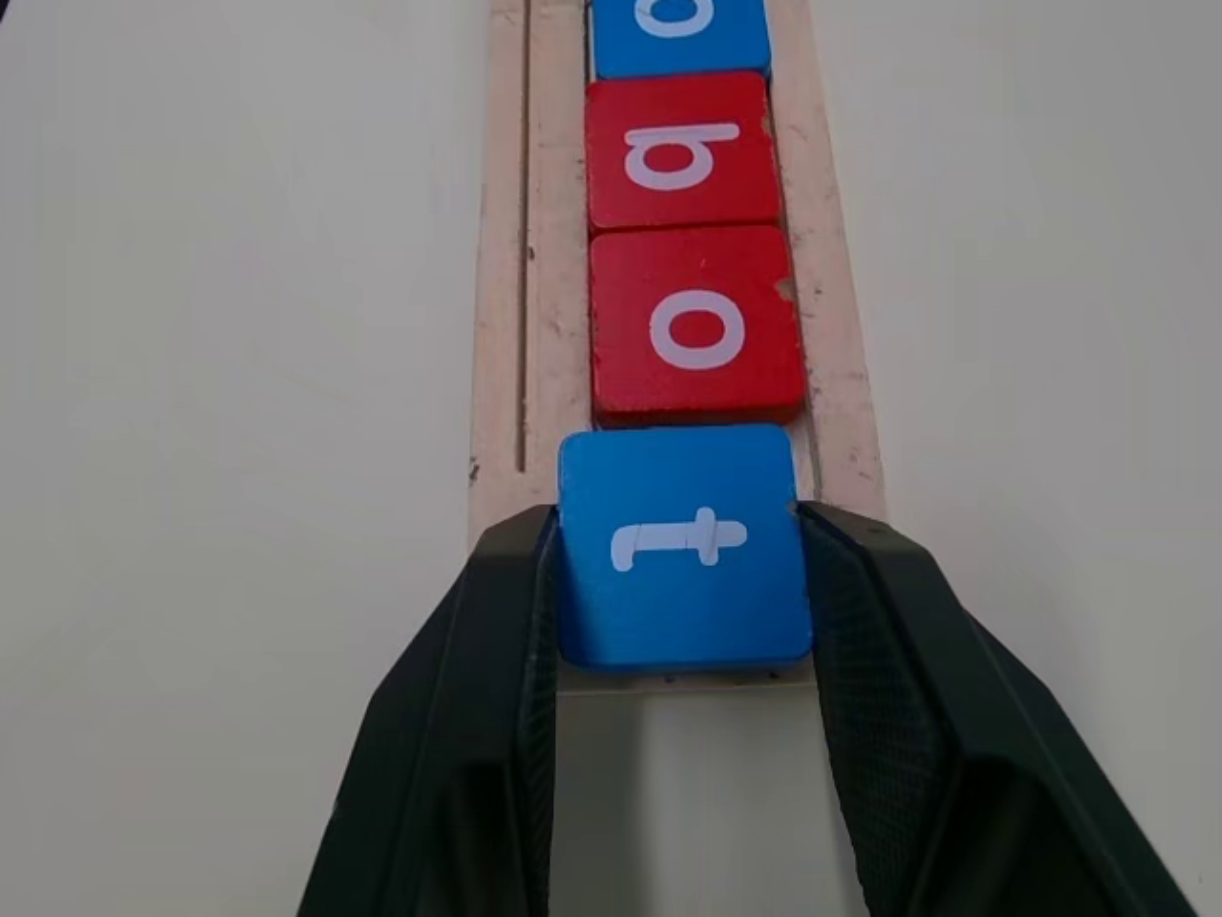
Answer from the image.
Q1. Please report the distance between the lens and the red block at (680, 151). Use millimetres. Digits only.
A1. 118

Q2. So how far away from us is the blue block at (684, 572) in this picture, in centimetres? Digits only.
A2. 9.1

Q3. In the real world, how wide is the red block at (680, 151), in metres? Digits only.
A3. 0.029

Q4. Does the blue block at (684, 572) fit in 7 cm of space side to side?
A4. Yes.

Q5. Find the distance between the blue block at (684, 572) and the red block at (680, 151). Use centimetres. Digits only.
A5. 6.7

